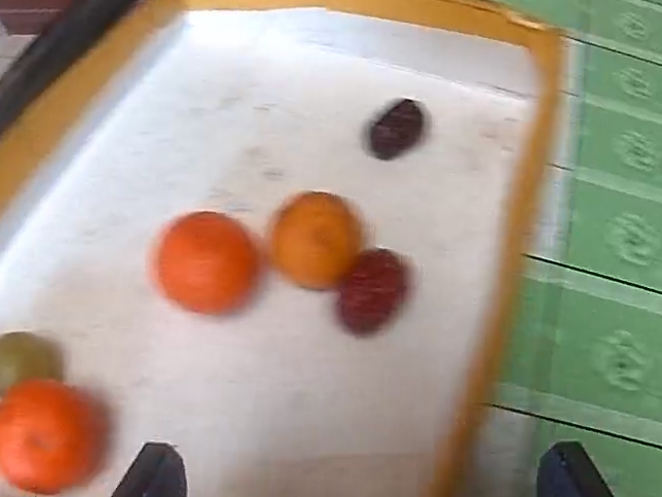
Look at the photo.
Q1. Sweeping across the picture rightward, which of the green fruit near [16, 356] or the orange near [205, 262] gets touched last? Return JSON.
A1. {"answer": "the orange"}

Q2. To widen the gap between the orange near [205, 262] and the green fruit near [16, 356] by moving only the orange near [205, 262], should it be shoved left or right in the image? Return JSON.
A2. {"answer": "right"}

